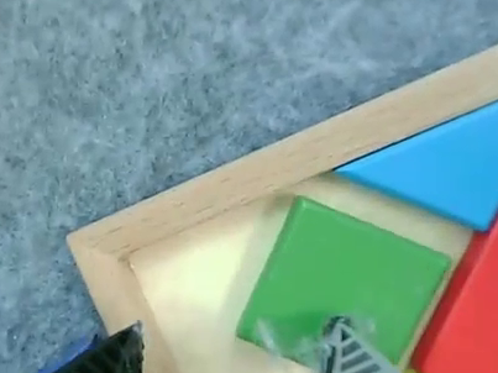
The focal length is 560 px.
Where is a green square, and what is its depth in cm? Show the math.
Position in the image: (345, 277)
Endpoints: (266, 264), (418, 327)
Apparent size = √((418 − 266)² + (327 − 264)²) = 165 px
True size ≈ 3.5 cm
Depth = focal length × true size ÷ apparent size = 560 × 3.5 ÷ 165 = 11.9 cm
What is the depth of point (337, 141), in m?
0.117
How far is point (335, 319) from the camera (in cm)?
12.3
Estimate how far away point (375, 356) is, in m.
0.109
